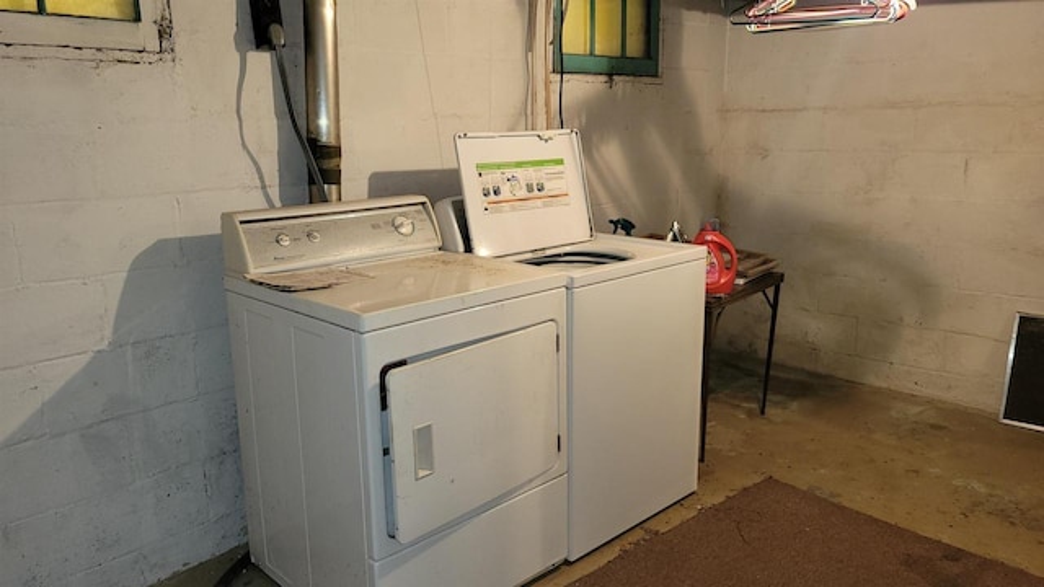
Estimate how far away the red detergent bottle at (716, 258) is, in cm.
284.2
